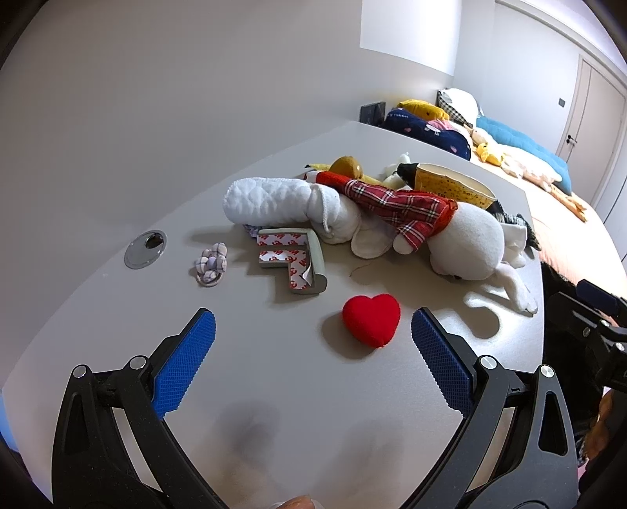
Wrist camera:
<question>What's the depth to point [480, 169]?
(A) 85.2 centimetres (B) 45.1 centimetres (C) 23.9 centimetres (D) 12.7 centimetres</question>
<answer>B</answer>
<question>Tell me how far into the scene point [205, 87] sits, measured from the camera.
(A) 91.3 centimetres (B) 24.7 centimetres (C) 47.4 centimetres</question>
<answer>B</answer>
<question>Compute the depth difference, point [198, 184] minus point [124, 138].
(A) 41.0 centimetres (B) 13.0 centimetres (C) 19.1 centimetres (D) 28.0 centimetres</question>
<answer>B</answer>
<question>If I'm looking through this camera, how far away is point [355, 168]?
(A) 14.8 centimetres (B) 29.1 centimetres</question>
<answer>B</answer>
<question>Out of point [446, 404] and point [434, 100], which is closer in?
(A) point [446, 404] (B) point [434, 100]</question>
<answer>A</answer>
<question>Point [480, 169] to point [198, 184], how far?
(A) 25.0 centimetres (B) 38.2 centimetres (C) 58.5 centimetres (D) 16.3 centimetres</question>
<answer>C</answer>
